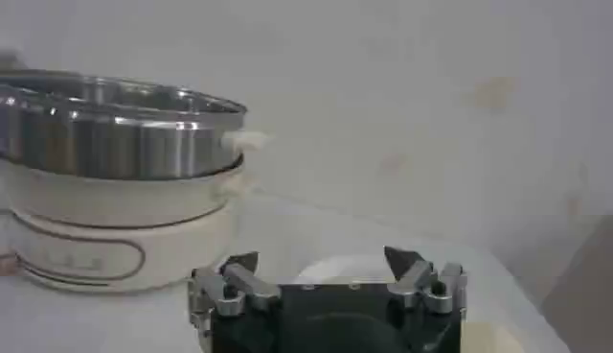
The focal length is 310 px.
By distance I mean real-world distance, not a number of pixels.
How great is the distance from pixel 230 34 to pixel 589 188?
821 mm

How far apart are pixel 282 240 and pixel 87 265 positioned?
0.317 metres

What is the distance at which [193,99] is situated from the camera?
0.486 meters

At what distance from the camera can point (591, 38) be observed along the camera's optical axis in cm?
56.8

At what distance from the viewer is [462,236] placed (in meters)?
0.702

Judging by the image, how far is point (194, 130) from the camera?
33.5cm

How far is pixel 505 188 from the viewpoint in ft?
2.162

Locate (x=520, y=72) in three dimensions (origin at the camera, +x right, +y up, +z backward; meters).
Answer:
(0.413, 0.211, -0.602)

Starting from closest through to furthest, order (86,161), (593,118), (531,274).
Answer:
(86,161) < (593,118) < (531,274)

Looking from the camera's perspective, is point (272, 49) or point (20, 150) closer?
point (20, 150)

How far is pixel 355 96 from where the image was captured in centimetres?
66.8

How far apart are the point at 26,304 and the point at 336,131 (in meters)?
0.570

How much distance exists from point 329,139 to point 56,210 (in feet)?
1.654

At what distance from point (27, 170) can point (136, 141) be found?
11.2 cm

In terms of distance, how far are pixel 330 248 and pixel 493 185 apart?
14.91 inches

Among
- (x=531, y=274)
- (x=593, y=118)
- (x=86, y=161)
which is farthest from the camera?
(x=531, y=274)

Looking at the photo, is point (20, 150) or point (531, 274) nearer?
point (20, 150)

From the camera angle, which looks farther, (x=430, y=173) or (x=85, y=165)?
(x=430, y=173)

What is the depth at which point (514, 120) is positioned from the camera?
62.4 centimetres

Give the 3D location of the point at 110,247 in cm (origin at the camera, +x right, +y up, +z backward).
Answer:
(-21.4, -7.2, -33.4)

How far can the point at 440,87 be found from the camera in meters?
0.634

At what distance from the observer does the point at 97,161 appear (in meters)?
0.299

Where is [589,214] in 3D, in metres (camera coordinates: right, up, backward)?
(0.585, -0.069, -0.642)
